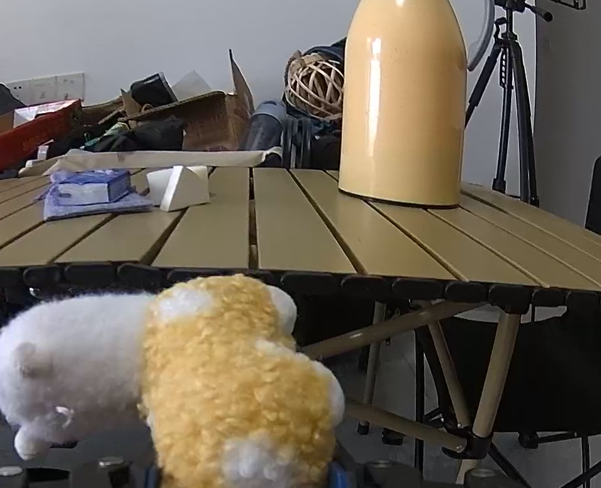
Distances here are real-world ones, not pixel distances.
Input: Distance of point 411,343 relative to point 201,31? Tell me briefly.
Output: Just about 1.06 m.
Input: Estimate the distance from the camera to point 459,149. Tell me briefly.
Output: Somewhere near 0.49 m.
Input: What's the straight distance from point 63,19 over to point 600,50? Tell me briefly.
Output: Looks like 2.48 m.
Input: Pick the farther one: point 116,265 or point 201,31. Tell me briefly.
Output: The farther one is point 201,31.
Input: Can you tell me which is farther away, point 63,19 or point 147,149? Tell me briefly.
Output: Point 63,19 is the farther one.
Input: Give me the range from the camera to point 411,343. Tell me briefly.
Output: Its depth is about 1.27 m.
Input: Give me the depth of point 600,50. Tell me briefly.
Output: It's 2.00 m away.
